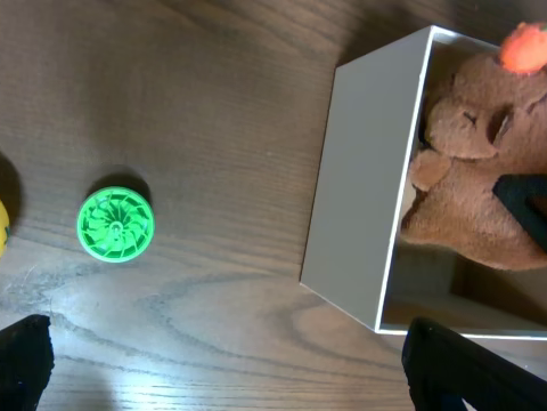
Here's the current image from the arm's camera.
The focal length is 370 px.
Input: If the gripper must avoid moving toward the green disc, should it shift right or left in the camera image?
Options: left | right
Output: right
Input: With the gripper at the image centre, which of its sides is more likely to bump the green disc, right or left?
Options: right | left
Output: left
